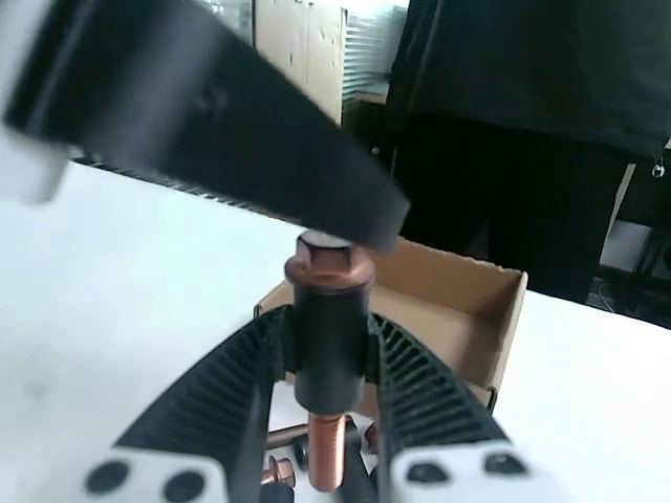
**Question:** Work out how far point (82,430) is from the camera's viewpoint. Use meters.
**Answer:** 0.255 meters

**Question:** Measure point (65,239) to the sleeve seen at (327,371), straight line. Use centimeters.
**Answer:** 40.6 centimeters

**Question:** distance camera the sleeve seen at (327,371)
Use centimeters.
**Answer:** 12.7 centimeters

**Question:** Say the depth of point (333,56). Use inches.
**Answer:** 51.1 inches

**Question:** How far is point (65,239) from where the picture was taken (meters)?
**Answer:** 0.440 meters

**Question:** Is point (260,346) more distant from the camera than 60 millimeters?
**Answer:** yes

